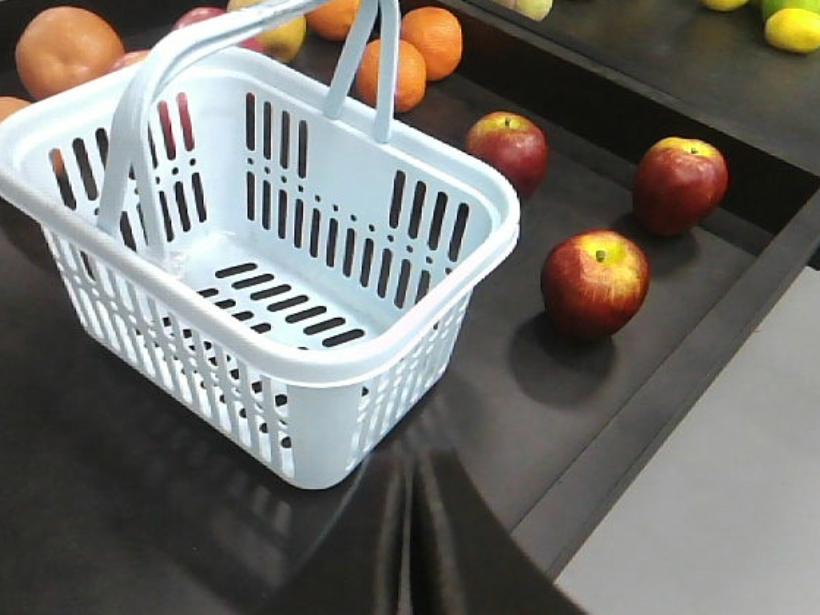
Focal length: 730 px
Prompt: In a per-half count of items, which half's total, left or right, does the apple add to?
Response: Right

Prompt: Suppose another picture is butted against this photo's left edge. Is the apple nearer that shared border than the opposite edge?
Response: No

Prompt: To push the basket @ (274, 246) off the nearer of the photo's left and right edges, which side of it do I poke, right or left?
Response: Right

